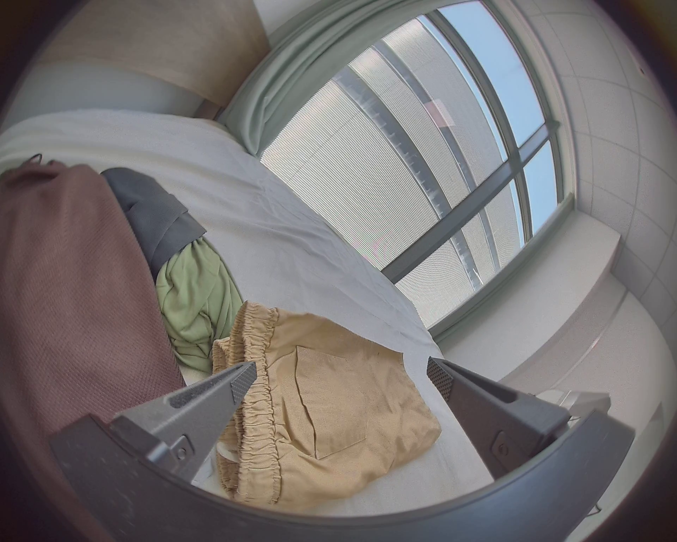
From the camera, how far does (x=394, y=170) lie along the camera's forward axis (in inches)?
42.56

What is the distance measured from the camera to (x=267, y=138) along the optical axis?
79.4cm

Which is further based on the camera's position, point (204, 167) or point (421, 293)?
point (421, 293)

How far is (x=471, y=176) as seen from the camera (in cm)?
117.2

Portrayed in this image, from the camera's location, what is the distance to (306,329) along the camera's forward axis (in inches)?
7.97

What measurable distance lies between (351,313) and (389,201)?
3.313 feet

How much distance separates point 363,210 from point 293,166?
1.779 feet

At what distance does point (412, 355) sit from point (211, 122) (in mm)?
1308

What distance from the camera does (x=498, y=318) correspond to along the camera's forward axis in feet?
4.986

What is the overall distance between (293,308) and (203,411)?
10.27 inches

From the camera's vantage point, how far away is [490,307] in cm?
162.7

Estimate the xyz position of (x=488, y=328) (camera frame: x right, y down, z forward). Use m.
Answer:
(1.595, 0.610, 1.555)

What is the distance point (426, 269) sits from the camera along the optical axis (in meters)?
1.480

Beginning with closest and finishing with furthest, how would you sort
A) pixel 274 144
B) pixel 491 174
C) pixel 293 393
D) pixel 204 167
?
pixel 293 393 < pixel 204 167 < pixel 274 144 < pixel 491 174

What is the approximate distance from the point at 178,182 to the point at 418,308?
192.0 centimetres

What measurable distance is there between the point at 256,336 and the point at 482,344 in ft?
7.264

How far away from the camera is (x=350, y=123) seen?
2.839 feet

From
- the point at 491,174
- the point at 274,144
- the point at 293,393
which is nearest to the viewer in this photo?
the point at 293,393

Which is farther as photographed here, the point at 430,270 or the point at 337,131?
the point at 430,270

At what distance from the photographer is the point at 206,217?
0.254 m

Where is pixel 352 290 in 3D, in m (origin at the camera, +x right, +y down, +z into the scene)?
(0.046, 0.061, 0.595)

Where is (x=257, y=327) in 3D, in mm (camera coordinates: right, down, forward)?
(-69, 48, 144)

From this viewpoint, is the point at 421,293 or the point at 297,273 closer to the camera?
the point at 297,273
